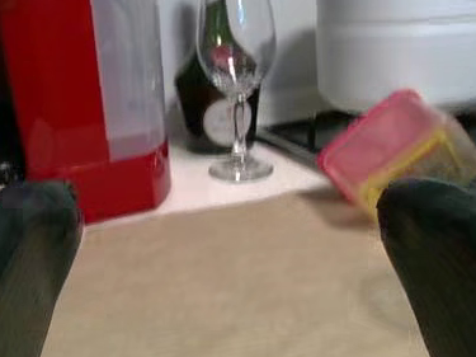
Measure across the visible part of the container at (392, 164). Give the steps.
Actual size ≈ 9.0 cm
Edges: (348, 198), (455, 118)
Size in the image = √((455 - 348)² + (198 - 118)²) = 134 px
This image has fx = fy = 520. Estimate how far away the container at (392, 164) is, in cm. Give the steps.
Distance = focal length × actual size / size in the image = 520 × 9.0 / 134 = 34.9 cm
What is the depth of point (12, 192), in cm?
8.2
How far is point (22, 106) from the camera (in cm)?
38.6
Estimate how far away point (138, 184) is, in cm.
42.9
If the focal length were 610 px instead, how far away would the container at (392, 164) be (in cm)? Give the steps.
Distance = focal length × actual size / size in the image = 610 × 9.0 / 134 = 41.0 cm
